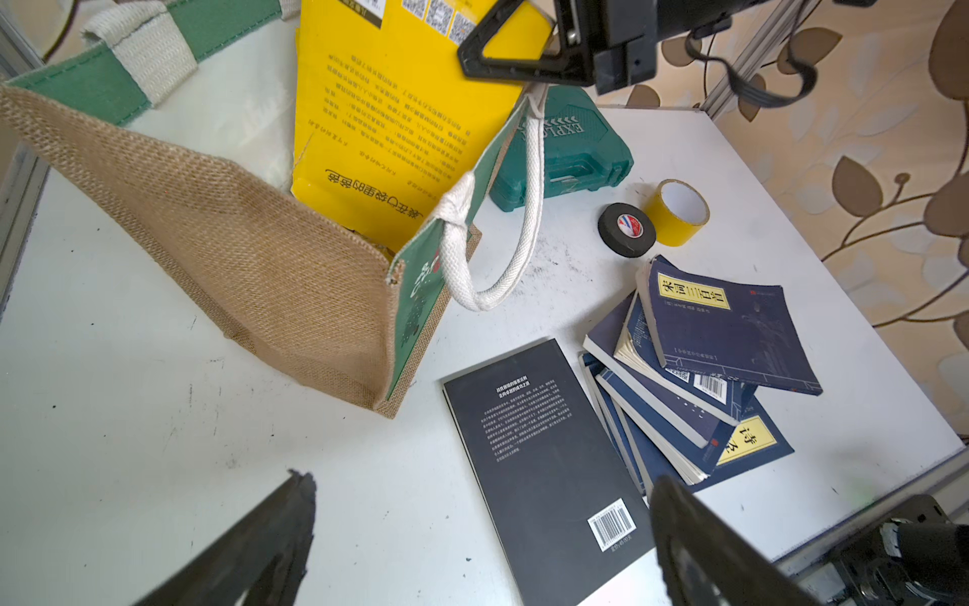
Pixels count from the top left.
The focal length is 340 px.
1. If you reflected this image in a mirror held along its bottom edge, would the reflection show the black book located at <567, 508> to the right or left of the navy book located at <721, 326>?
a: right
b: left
b
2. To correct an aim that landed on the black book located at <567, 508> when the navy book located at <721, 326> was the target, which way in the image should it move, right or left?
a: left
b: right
b
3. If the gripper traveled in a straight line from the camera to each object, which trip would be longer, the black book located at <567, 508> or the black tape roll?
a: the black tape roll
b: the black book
a
